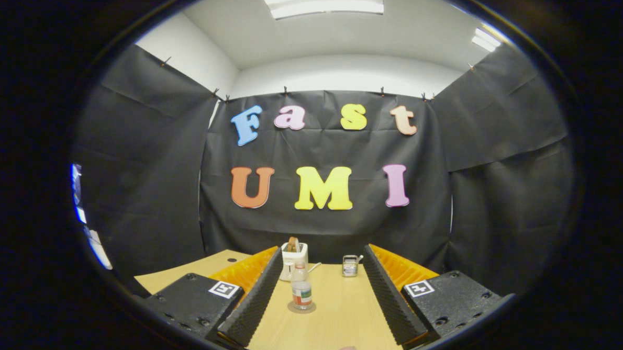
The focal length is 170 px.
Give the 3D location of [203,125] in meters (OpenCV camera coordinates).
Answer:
(-0.945, -0.497, 1.229)

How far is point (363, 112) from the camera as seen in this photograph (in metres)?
1.153

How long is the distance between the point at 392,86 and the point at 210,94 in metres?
1.836

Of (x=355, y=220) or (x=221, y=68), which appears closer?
(x=355, y=220)

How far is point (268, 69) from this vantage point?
1.894 m

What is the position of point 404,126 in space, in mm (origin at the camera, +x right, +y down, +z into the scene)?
(664, -407, 1066)

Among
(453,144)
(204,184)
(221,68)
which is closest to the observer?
(453,144)

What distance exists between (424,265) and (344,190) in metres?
0.824

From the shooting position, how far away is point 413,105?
1103 mm

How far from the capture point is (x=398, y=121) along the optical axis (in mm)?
1084

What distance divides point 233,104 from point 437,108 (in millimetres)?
1805

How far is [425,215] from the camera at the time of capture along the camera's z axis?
2.883 feet

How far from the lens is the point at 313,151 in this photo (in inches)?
44.04

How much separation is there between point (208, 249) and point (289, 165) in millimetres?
1000

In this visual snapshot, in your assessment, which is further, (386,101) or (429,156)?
(386,101)

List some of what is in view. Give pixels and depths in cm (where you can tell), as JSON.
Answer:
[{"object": "bottle", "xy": [300, 288], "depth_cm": 40.5}, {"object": "desk", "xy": [338, 320]}, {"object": "square black-and-white coded marker", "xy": [225, 288]}, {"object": "coaster", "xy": [301, 308]}]

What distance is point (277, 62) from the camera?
192.1cm

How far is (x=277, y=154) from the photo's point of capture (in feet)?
3.778
